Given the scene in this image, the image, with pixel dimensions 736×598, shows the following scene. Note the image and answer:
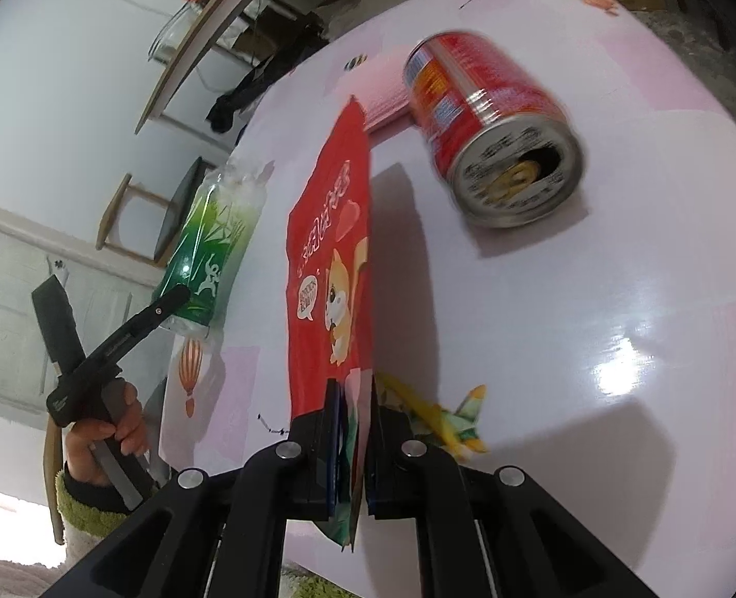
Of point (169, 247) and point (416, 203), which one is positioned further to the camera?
point (169, 247)

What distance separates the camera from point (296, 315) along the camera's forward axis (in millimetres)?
182

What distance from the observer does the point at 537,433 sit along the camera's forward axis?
102 mm

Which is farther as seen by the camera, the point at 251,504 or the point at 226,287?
the point at 226,287

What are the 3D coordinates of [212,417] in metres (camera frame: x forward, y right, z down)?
(0.258, -0.146, 0.111)

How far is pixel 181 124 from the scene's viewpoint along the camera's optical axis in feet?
2.859

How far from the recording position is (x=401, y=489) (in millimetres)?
67

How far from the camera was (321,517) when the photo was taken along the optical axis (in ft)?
0.204

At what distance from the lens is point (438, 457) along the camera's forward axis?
73mm

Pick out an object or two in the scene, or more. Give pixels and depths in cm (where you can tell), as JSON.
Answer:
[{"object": "red can", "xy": [496, 124], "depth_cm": 8.6}, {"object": "red snack bag", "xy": [332, 237]}]

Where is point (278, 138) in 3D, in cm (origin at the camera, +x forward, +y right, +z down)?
(37.2, -11.5, -21.4)

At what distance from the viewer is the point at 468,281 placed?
144 millimetres

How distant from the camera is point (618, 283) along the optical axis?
0.098m

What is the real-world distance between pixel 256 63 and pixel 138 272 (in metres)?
1.223

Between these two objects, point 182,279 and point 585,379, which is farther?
point 182,279

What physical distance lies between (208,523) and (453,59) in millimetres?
175

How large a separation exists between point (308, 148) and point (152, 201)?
137.8 centimetres

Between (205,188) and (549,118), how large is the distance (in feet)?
1.065
